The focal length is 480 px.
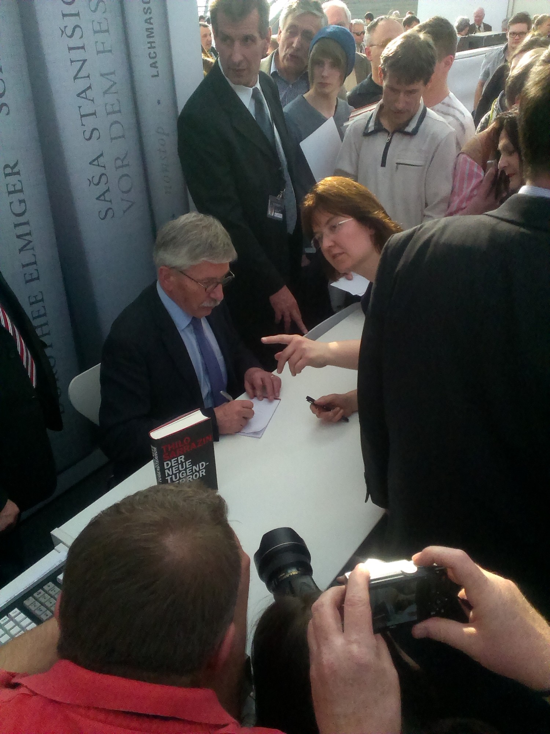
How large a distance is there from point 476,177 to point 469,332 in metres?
1.71

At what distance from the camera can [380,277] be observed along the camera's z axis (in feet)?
2.89

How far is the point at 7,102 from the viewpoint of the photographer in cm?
167

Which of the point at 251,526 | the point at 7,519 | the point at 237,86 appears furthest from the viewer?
the point at 237,86

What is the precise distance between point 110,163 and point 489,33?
8.24 meters

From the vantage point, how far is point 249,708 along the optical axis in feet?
2.53

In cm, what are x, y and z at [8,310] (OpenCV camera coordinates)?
(-86, -18, 155)

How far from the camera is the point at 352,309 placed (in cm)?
236

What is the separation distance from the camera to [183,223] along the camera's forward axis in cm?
165

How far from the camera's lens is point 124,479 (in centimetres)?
154

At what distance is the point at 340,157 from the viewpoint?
2.47m

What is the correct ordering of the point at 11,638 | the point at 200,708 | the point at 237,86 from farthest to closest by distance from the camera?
the point at 237,86, the point at 11,638, the point at 200,708

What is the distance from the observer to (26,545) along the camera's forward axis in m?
2.15

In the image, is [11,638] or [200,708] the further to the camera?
[11,638]

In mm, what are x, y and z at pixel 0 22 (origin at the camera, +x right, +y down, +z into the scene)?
(-907, -1140, 1588)

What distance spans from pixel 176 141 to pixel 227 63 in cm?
39

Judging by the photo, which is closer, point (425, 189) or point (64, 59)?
point (64, 59)

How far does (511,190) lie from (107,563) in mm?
2089

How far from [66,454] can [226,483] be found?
4.33ft

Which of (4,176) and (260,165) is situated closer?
(4,176)

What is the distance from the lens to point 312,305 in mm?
2713

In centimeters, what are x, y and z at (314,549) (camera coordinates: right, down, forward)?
(9, 43, 114)

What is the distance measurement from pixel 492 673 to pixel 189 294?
134cm
